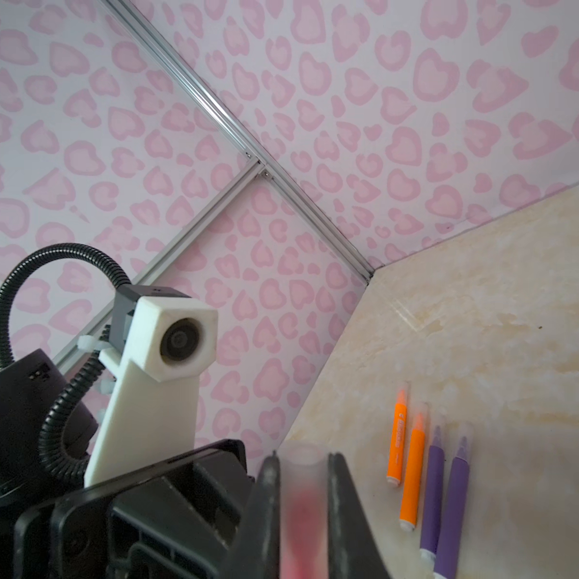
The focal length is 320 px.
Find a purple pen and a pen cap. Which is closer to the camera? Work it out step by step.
Purple pen: pixel (451, 525), depth ≈ 28.5 cm
Pen cap: pixel (464, 431), depth ≈ 34.9 cm
Depths: 28.5 < 34.9
Answer: purple pen
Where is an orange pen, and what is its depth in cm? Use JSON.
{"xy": [416, 447], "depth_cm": 36.9}
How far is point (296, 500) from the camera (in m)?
0.078
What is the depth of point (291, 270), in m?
0.814
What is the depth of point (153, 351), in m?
0.136
